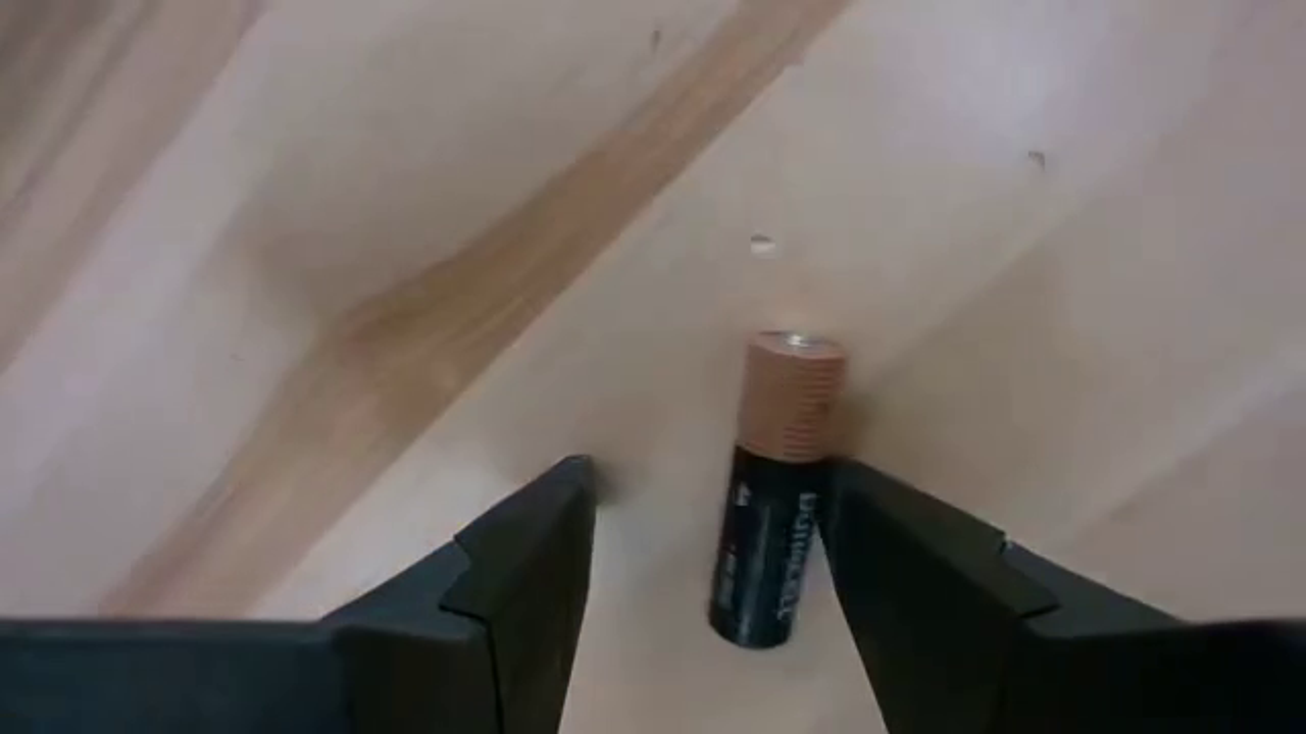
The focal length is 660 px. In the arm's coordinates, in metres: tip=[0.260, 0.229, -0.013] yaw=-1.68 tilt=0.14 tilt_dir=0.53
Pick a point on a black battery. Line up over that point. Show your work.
Black battery: pixel (774, 500)
Spot straight below the gripper: (718, 487)
Offset right in the picture ~ 0.008 m
Offset up in the picture ~ 0.003 m
Picture right, in the arm's axes = (cos(yaw), sin(yaw)) = (cos(-1.68), sin(-1.68)) = (-0.109, -0.994)
Picture up, in the arm's axes = (-sin(yaw), cos(yaw)) = (0.994, -0.109)
Move = offset right * picture right + offset up * picture up = 0.008 * (-0.109, -0.994) + 0.003 * (0.994, -0.109) = (0.002, -0.008) m
New position = tip + move = (0.260, 0.229) + (0.002, -0.008) = (0.262, 0.221) m
Distance to move = sqrt(0.002**2 + (-0.008)**2) = 0.008 m
Lined up before moving (within 0.02 m)? 0.008 < 0.02, so yes
